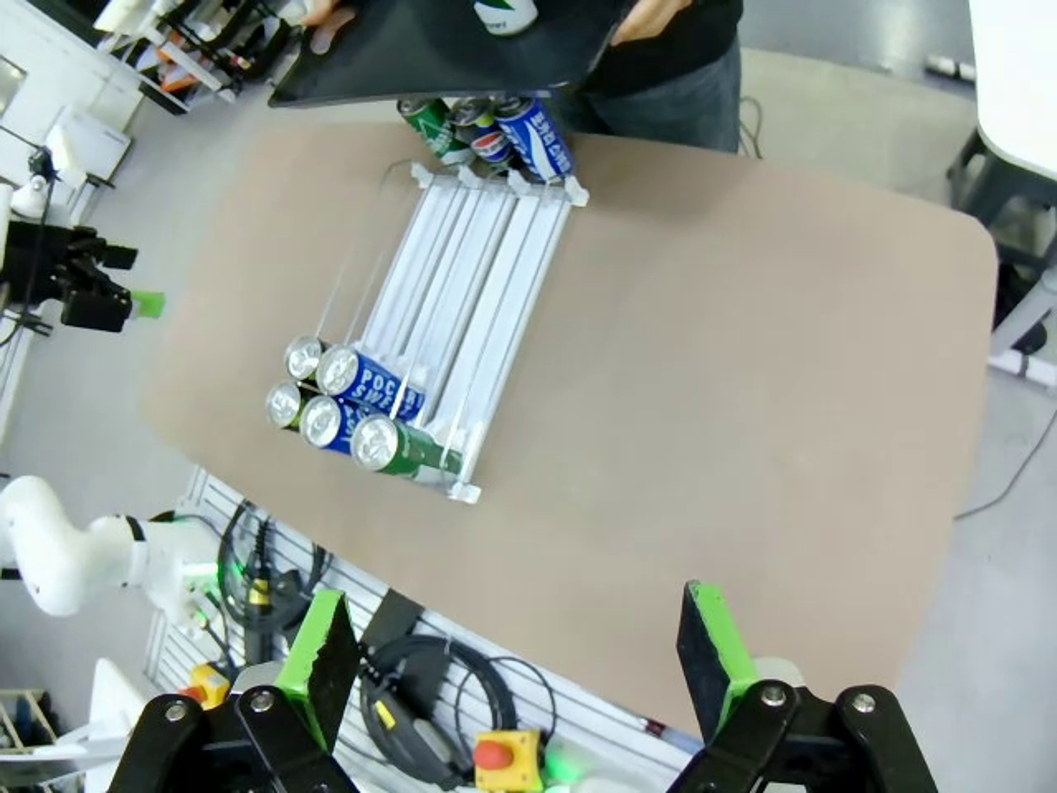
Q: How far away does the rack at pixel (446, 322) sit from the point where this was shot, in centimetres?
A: approx. 69.9 cm
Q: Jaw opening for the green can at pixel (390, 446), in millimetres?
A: approx. 48 mm
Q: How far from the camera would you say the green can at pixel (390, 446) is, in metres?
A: approx. 0.530 m
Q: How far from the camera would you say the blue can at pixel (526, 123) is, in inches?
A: approx. 23.7 in
